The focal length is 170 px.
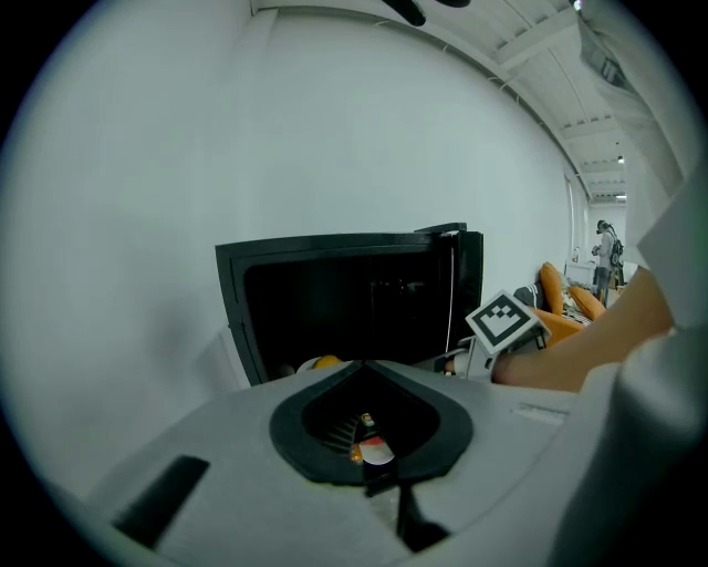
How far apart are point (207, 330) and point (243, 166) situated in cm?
60.7

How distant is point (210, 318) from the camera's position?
0.473 metres

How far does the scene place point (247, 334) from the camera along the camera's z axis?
0.674 feet

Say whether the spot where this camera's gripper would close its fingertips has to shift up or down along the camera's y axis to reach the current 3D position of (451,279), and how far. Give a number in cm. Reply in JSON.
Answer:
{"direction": "up", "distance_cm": 5.8}

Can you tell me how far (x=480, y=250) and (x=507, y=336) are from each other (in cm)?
15.6

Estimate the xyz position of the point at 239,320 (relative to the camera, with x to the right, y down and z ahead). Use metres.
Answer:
(-0.161, 0.053, 0.200)

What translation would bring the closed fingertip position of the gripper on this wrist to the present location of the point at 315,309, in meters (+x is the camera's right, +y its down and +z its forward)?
(-0.147, 0.040, 0.447)

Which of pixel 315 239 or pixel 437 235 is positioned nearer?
pixel 315 239

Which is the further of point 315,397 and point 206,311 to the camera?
point 206,311

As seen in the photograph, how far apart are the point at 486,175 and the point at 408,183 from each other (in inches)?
25.56

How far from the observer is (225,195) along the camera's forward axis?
18.17 inches

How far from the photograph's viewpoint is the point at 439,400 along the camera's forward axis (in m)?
0.059

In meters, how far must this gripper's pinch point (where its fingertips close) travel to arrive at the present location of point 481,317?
0.164

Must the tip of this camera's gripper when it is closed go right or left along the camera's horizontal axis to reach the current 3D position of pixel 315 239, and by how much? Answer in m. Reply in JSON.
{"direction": "left", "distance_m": 0.063}

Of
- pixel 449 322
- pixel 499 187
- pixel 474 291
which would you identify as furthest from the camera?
pixel 499 187

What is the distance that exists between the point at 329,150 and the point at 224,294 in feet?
2.121

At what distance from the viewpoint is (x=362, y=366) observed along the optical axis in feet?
0.321

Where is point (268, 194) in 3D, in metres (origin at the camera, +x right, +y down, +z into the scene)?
(-0.313, -0.312, 0.514)

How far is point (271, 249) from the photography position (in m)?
0.203

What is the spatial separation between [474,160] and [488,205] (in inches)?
11.55

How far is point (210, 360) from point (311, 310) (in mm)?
449

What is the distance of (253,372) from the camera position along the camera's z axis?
213mm

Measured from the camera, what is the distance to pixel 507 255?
952 millimetres

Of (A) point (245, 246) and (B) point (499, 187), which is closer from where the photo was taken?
(A) point (245, 246)

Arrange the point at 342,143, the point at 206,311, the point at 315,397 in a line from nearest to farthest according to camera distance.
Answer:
the point at 315,397 → the point at 206,311 → the point at 342,143

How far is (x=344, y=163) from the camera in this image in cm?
57.5

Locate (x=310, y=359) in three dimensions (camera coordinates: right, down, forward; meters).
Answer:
(-0.169, 0.283, 0.568)
